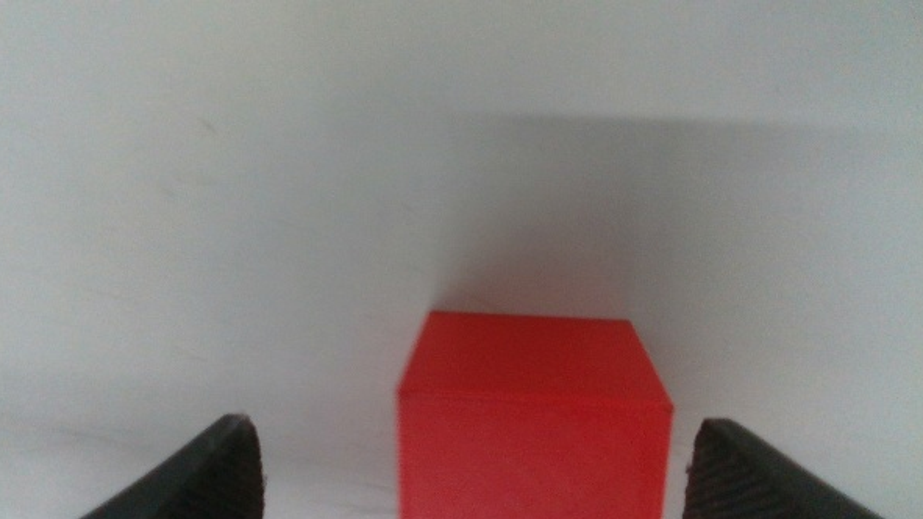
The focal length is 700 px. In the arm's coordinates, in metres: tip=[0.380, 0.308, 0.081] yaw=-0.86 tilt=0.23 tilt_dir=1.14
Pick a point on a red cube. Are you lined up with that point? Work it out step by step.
Red cube: at (536, 408)
Where the gripper would land: (472, 441)
Offset right in the image ≈ 0.012 m
Offset up in the image ≈ 0.007 m
Image right, in the arm's axes = (cos(yaw), sin(yaw)) = (cos(-0.86), sin(-0.86)) = (0.652, -0.758)
Image up, in the arm's axes = (-sin(yaw), cos(yaw)) = (0.758, 0.652)
Move = offset right × image right + offset up × image up = 0.012 × (0.652, -0.758) + 0.007 × (0.758, 0.652) = (0.013, -0.005) m
Target = tip + move = (0.380, 0.308) + (0.013, -0.005) = (0.393, 0.303) m
Length of the move = √(0.013² + (-0.005)²) = 0.014 m
Lined up (within 0.02 m)? 0.014 < 0.02, so yes
